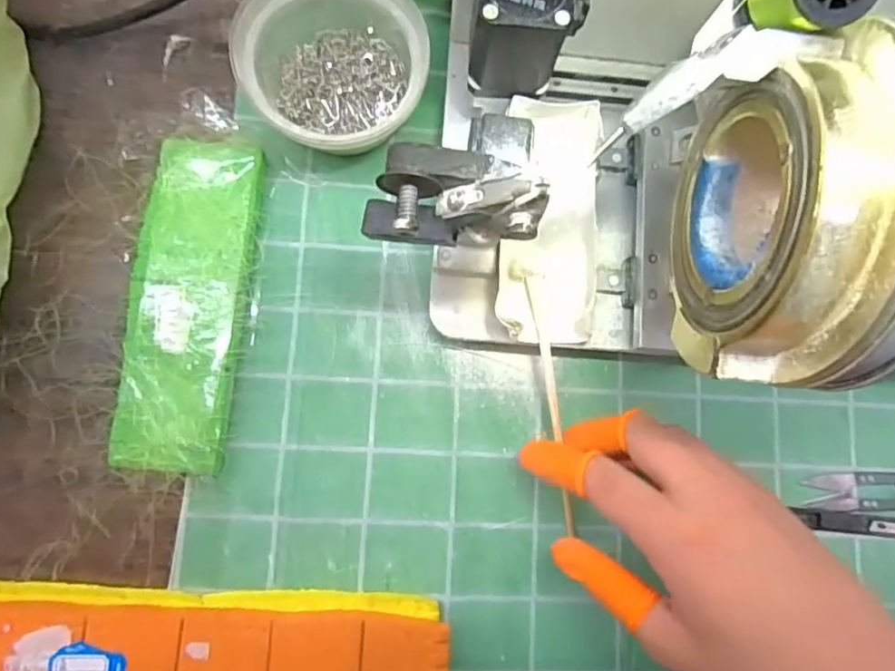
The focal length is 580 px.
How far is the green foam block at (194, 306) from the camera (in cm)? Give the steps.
Endpoints: (209, 140), (166, 473)
Real span ≈ 18.3 cm
Span in the image = √((209 − 166)² + (473 − 140)²) = 336 px
Distance = focal length × real span / span in the image = 580 × 18.3 / 336 = 31.6 cm
